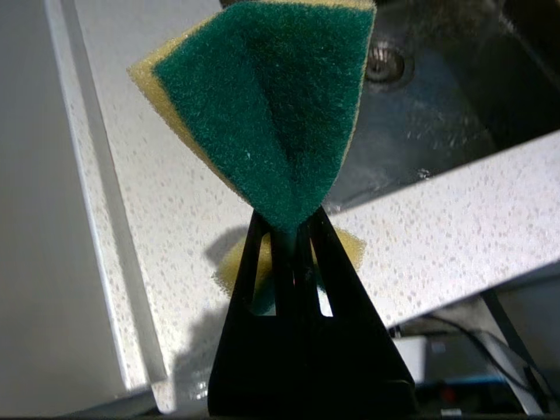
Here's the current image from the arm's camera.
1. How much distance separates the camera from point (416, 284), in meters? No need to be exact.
About 0.31 m
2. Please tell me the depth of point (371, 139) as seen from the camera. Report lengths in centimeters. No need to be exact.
About 62 cm
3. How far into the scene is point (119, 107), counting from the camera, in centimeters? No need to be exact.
About 37 cm
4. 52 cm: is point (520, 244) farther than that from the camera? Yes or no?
No
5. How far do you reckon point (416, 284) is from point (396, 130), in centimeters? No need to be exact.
About 38 cm
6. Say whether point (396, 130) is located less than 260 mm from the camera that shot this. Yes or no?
No
